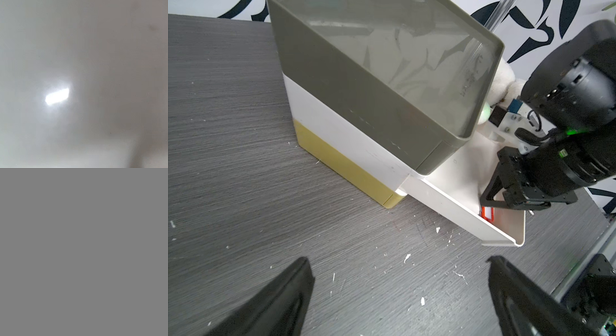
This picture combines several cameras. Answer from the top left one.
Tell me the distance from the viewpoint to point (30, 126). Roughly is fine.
82 millimetres
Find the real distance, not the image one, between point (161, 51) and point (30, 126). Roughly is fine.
50 millimetres
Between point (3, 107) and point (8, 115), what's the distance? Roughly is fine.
3 millimetres
